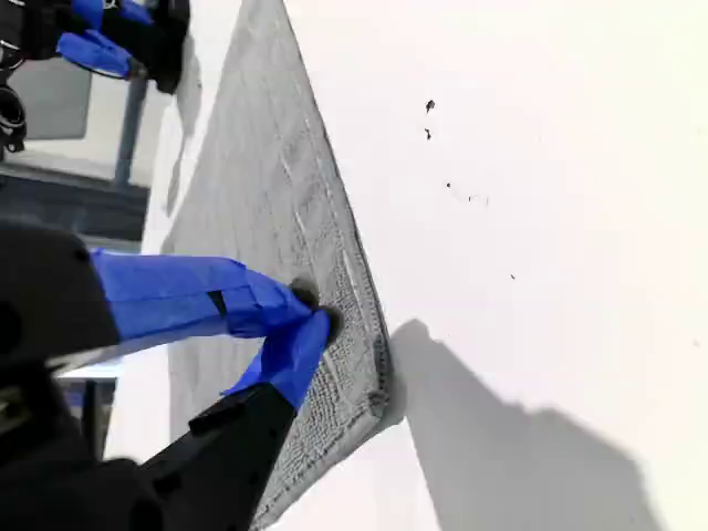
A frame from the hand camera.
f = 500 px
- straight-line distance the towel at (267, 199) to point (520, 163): 18.0 centimetres
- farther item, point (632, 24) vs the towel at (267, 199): The towel at (267, 199)
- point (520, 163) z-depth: 12.4 centimetres
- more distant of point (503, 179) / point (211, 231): Point (211, 231)
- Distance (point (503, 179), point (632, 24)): 4.2 centimetres
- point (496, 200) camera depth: 12.9 centimetres
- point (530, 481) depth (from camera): 11.0 centimetres
